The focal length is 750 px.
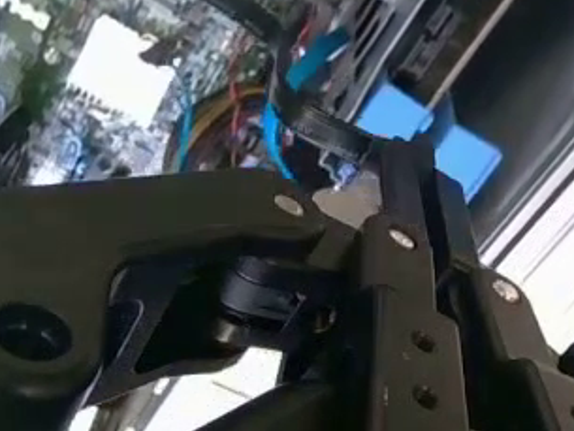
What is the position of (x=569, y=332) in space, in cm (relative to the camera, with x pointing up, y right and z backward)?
(-7.9, 19.0, -48.3)

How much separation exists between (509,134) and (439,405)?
0.768 feet

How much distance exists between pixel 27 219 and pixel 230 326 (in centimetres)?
3.5

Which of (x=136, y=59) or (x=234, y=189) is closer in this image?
(x=234, y=189)

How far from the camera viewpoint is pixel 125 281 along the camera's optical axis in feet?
0.302

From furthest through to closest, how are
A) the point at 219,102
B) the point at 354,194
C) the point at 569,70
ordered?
the point at 219,102 > the point at 569,70 > the point at 354,194

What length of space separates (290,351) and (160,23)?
0.302m

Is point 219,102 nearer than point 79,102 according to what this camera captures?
Yes

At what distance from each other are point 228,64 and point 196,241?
1.001 ft

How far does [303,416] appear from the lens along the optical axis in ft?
0.275

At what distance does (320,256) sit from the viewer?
0.116 m

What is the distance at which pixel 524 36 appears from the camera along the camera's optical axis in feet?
1.083

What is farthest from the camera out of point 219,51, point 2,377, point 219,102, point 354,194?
point 219,51

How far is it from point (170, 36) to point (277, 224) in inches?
11.78

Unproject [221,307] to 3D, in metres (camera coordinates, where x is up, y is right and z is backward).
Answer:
(-0.013, -0.009, -0.111)

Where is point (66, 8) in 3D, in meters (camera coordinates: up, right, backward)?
(0.103, -0.108, -0.386)

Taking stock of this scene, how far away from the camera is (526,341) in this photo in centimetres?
11.1

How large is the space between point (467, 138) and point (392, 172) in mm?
115

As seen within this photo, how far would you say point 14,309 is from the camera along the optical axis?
0.075 meters

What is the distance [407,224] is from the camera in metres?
0.128

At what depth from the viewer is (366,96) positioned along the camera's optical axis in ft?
0.836

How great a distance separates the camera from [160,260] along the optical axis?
94 millimetres

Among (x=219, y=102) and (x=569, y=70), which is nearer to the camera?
(x=569, y=70)
